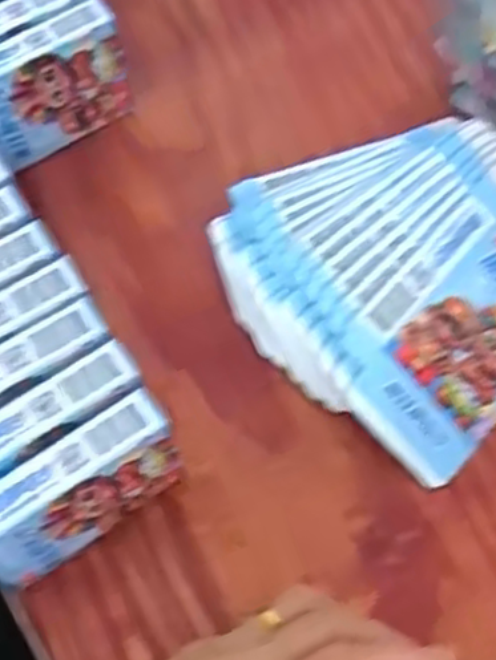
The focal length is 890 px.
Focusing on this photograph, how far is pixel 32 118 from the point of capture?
0.479 metres

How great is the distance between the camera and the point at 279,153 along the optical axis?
1.674 feet

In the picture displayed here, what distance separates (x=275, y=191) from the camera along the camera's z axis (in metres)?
0.458

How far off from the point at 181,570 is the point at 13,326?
0.133 meters

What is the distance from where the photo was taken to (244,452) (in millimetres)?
418

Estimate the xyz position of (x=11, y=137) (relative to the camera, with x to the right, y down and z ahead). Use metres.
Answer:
(-0.127, -0.103, 0.481)

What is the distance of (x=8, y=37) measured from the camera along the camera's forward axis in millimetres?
462

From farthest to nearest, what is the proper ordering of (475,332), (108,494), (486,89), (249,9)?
(249,9) > (486,89) > (475,332) > (108,494)

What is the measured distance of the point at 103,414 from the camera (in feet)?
1.188

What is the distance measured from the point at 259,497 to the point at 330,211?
5.65 inches

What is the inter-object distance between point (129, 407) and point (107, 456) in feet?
0.074

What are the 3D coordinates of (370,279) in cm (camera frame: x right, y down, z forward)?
(5.7, -2.3, 41.8)

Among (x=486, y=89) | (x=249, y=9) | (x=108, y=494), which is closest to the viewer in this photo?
(x=108, y=494)

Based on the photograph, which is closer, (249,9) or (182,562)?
(182,562)

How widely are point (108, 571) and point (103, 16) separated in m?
0.279

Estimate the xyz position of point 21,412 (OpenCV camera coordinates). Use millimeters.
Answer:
(-93, 34, 366)

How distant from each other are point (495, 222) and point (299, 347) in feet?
0.368

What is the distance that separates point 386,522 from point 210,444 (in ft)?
0.293

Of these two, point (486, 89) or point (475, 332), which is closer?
point (475, 332)

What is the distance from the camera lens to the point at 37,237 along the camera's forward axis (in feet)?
1.332

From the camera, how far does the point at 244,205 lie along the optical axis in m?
0.458

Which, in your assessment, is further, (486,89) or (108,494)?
(486,89)

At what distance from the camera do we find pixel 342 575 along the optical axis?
0.396 metres
